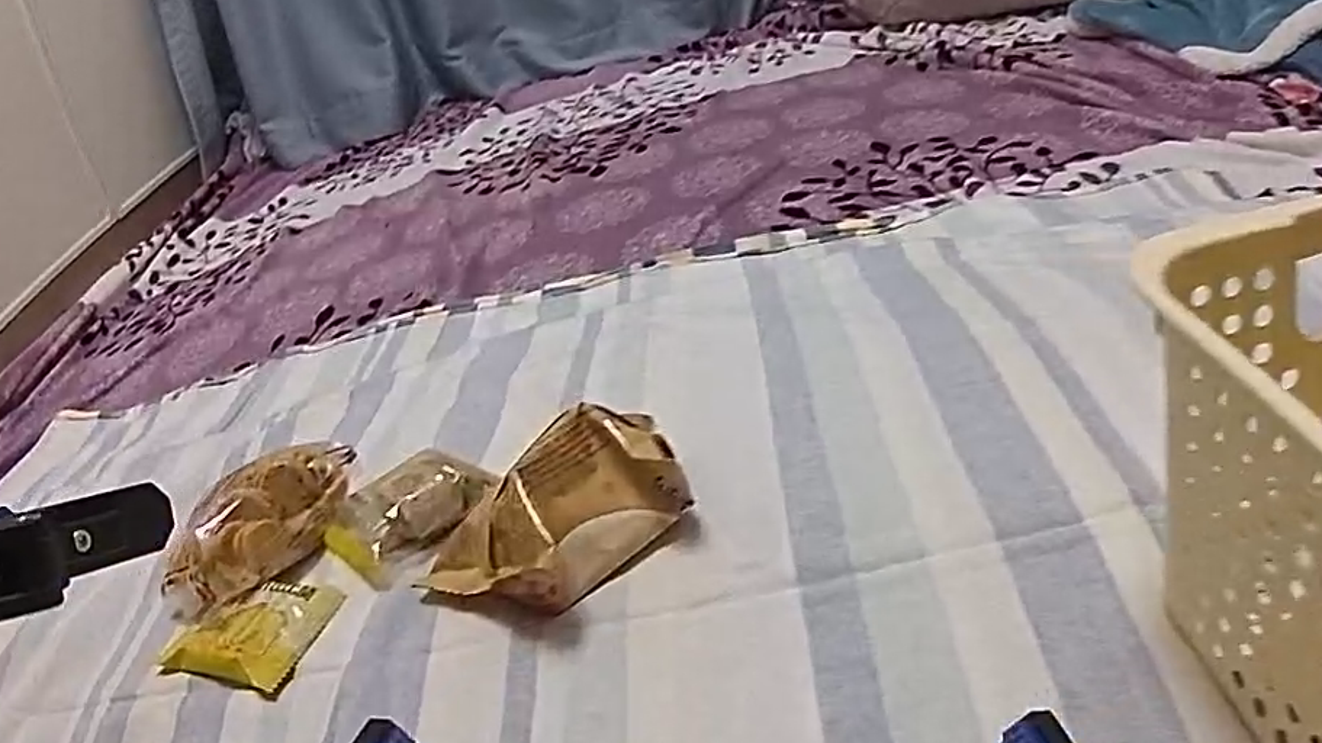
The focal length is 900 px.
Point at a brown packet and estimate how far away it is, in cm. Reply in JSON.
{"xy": [595, 491], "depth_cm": 30.9}
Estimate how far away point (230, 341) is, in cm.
83.8
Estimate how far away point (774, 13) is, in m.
1.342
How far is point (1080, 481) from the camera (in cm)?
28.3
